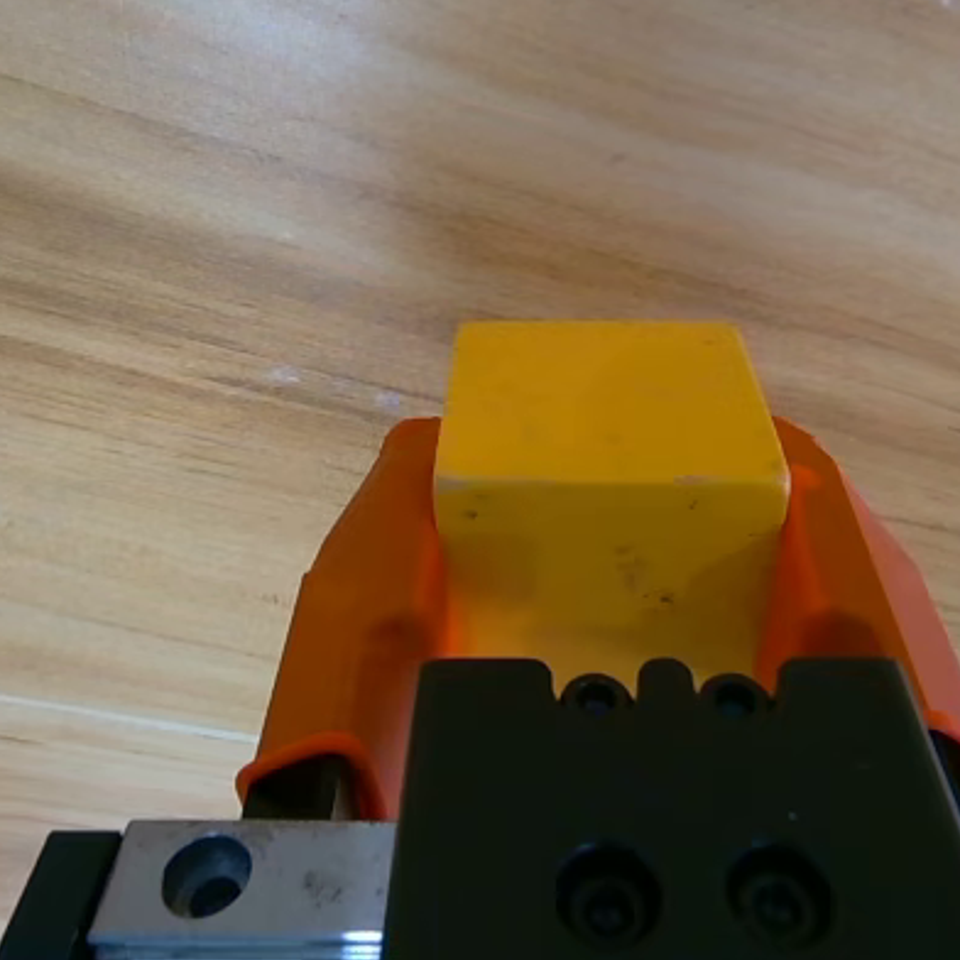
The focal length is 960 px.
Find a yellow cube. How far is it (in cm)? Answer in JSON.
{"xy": [611, 464], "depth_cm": 11.2}
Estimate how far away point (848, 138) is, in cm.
15.6
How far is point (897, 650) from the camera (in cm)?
9.4
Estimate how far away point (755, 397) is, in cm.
12.3
